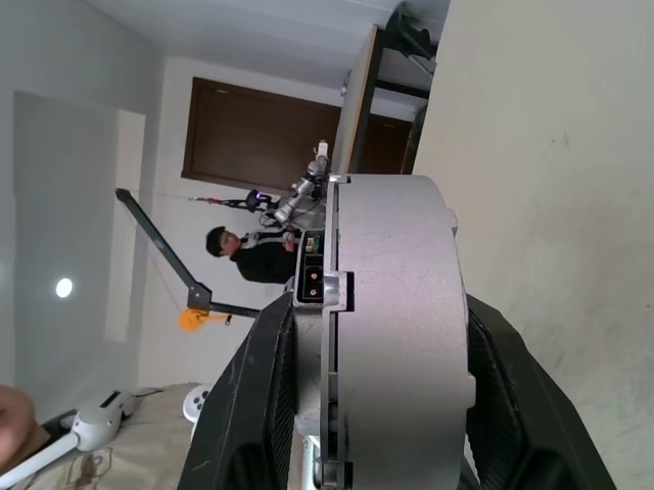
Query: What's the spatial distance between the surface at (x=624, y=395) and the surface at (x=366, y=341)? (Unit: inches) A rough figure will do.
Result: Roughly 8 inches in a straight line.
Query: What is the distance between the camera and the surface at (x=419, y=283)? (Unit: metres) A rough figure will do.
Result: Around 0.07 metres.
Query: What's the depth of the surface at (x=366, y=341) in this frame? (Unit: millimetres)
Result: I'd say 71 millimetres.
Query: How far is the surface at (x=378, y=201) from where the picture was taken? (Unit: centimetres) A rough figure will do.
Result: Approximately 9 centimetres.
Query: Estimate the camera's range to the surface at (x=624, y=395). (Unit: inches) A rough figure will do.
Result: 8 inches or so.
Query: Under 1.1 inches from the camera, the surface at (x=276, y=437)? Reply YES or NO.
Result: NO.
